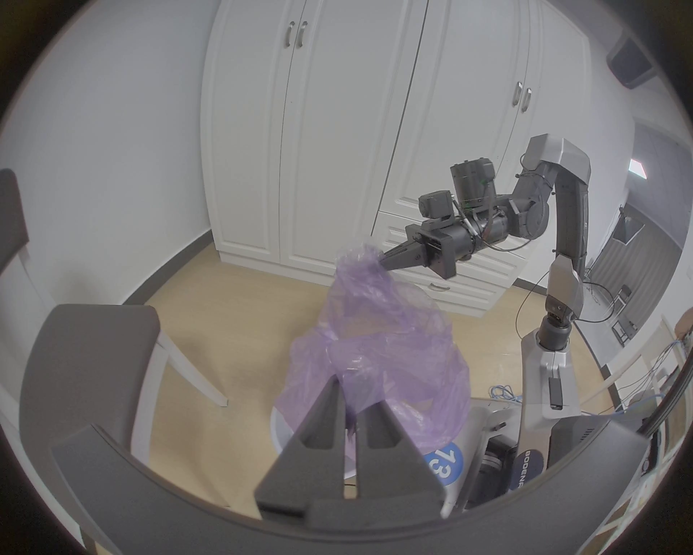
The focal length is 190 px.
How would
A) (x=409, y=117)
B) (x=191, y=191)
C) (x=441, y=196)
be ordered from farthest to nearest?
(x=191, y=191) → (x=409, y=117) → (x=441, y=196)

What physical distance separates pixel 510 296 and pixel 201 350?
6.577 ft

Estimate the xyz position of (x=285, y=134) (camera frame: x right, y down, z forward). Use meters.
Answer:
(-0.217, -0.515, 0.547)

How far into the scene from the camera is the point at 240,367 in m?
0.566

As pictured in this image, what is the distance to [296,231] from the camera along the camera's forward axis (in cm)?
78.8

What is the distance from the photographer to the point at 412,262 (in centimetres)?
21.9

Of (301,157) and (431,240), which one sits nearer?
(431,240)

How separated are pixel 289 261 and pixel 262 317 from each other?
299 millimetres

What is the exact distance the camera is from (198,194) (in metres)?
0.840

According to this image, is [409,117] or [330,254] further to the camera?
[330,254]

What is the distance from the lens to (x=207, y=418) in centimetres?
40.4

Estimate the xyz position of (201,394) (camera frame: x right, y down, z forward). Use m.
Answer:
(-0.472, 0.377, 0.453)

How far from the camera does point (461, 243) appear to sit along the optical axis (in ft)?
0.644

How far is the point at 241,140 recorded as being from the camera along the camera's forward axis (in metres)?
0.560

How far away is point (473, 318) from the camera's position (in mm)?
970

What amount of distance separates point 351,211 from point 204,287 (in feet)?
2.606

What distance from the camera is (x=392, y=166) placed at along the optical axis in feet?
1.903

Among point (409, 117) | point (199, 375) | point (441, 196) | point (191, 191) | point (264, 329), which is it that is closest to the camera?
point (441, 196)

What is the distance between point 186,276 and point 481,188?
3.943 ft

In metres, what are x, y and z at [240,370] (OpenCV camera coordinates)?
(-0.366, 0.316, 0.558)

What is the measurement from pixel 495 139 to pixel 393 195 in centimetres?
44.3

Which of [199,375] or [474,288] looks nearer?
[199,375]

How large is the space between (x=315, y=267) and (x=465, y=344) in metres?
0.848
